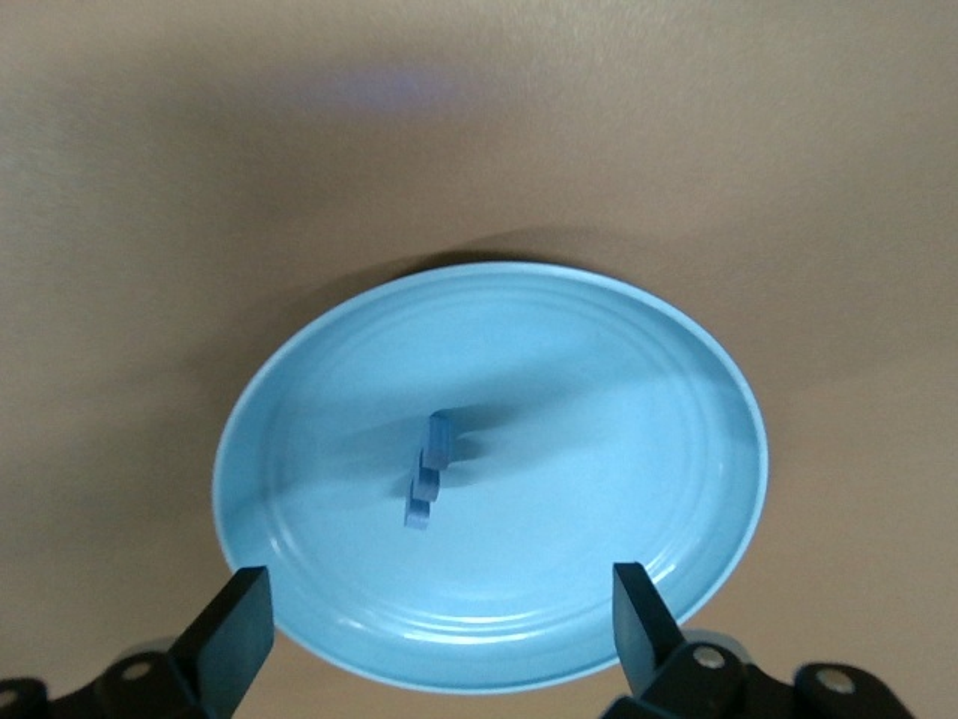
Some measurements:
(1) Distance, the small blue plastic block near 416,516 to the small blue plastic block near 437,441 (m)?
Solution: Roughly 0.028 m.
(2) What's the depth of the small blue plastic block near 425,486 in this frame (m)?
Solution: Roughly 0.198 m.
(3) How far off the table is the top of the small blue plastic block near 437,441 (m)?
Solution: Roughly 0.024 m.
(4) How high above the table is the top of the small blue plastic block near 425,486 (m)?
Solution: Roughly 0.026 m.
